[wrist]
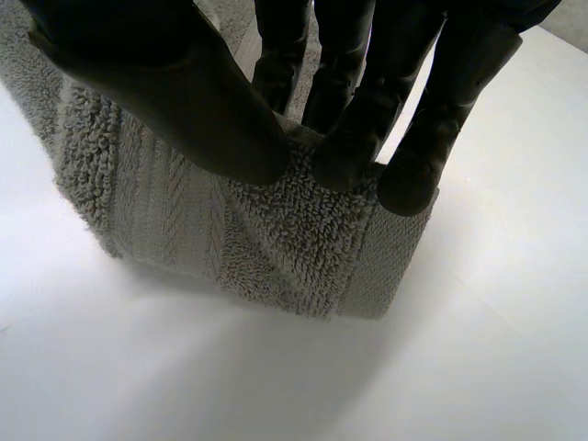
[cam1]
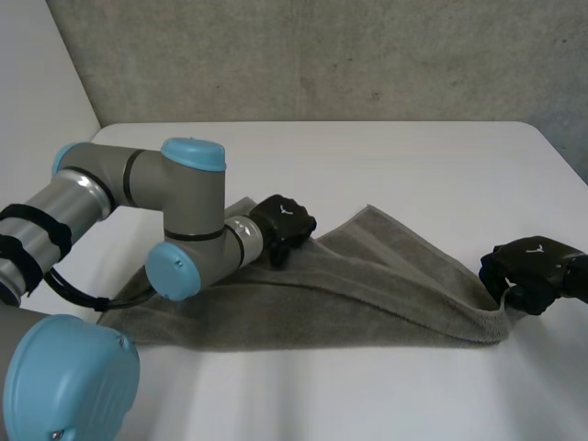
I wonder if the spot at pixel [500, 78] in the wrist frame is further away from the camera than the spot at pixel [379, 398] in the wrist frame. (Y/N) Y
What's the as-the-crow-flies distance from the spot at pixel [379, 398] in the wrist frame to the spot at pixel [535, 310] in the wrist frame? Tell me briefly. Roughly 4.4 inches.
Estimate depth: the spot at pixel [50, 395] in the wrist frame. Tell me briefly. Estimated at 4.8 inches.
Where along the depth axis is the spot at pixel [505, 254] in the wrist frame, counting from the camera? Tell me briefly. About 8.5 inches from the camera.
